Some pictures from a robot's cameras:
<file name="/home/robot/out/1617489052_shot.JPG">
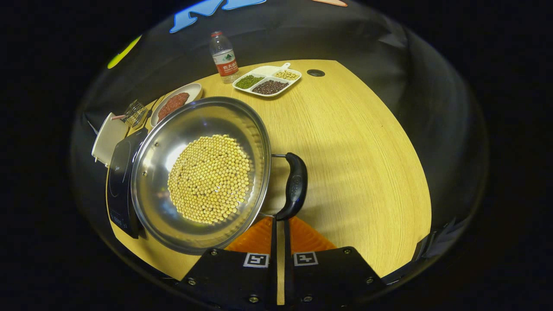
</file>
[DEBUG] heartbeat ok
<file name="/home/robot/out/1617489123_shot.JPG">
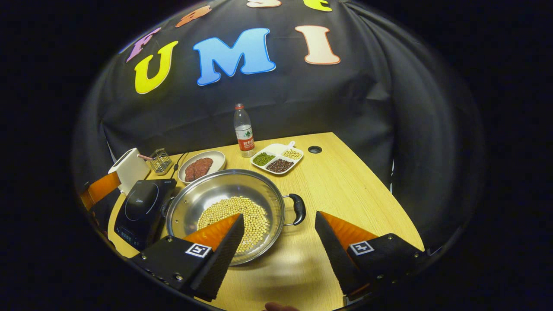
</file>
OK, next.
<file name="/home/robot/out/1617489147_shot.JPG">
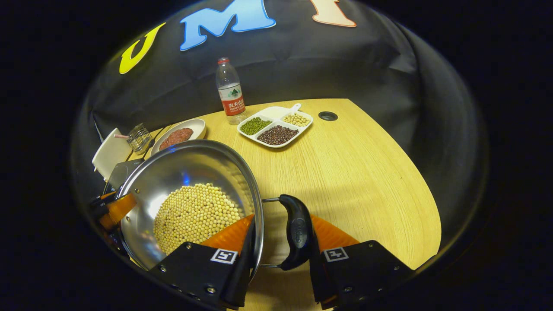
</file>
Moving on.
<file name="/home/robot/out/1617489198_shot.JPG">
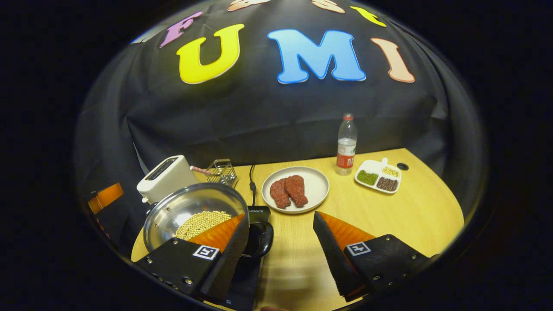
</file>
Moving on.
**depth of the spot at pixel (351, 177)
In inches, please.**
17.5 inches

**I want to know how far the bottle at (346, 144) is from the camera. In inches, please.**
16.0 inches

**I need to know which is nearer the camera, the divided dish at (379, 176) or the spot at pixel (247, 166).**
the divided dish at (379, 176)

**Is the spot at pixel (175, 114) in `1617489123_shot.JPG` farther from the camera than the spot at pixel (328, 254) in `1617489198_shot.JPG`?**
yes

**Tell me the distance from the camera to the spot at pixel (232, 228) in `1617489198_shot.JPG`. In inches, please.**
4.4 inches

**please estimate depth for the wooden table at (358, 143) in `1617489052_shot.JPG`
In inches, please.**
8.4 inches

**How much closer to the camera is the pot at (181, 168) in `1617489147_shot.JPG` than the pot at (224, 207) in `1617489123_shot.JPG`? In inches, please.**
4.3 inches

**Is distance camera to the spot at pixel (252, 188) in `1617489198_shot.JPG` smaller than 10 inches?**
no

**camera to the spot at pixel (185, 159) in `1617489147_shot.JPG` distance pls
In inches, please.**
7.7 inches

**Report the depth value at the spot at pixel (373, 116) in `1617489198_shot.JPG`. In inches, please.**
18.3 inches

